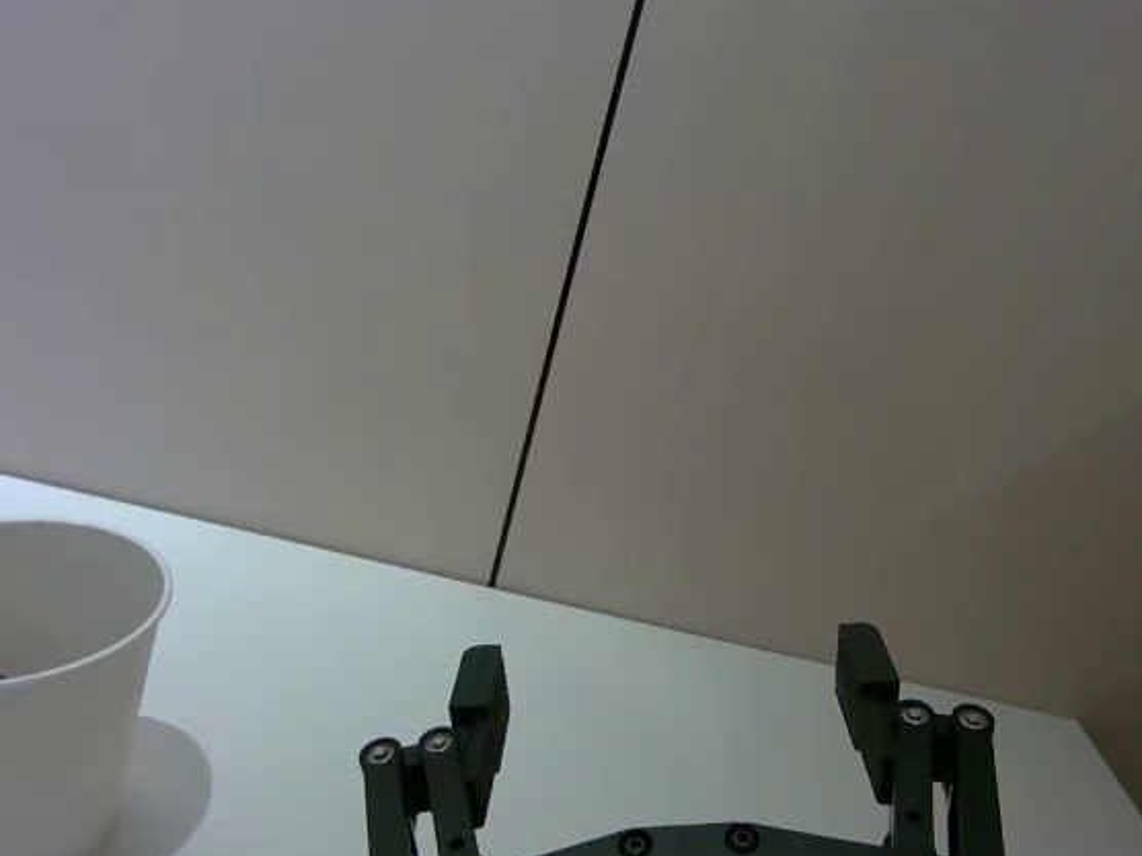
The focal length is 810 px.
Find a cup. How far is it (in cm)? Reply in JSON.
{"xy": [62, 709], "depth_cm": 24.5}
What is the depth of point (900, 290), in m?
0.424
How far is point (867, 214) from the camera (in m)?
0.409
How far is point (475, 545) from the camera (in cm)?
49.3
